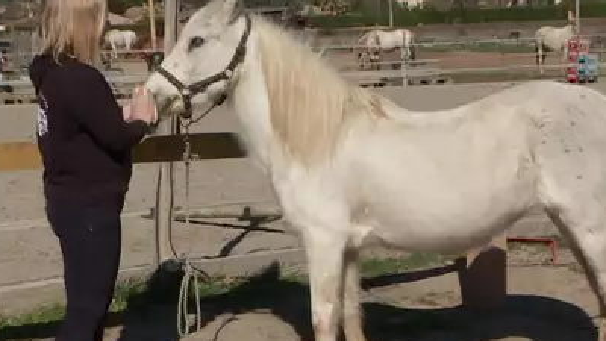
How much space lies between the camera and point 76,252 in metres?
3.92

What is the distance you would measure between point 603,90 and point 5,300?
16.7m

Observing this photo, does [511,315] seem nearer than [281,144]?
No

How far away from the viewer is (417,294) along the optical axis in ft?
20.9

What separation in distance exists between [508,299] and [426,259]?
99cm

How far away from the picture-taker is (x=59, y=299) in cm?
593

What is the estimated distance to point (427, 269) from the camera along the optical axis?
6.87 meters

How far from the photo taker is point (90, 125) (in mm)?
3781

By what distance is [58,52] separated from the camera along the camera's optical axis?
383 centimetres

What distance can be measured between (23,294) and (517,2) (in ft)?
209

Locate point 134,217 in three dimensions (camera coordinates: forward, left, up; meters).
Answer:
(8.43, 1.43, -0.40)

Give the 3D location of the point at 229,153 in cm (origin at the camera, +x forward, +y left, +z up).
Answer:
(533, 39, 9)

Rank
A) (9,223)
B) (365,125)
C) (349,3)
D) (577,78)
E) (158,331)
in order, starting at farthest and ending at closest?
(349,3)
(577,78)
(9,223)
(158,331)
(365,125)

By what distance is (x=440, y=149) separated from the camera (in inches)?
176

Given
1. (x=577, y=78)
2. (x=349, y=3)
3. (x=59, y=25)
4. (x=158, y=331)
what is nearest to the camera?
(x=59, y=25)

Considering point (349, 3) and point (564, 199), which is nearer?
point (564, 199)

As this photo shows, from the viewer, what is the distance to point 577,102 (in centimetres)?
462

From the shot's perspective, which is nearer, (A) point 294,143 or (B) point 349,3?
(A) point 294,143

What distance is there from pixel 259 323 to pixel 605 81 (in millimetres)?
18773

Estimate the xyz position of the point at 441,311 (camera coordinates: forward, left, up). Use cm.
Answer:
(598, -83, -84)

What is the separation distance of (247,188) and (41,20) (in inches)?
248

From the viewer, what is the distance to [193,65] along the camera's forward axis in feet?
14.2

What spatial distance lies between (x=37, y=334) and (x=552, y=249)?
3720 mm
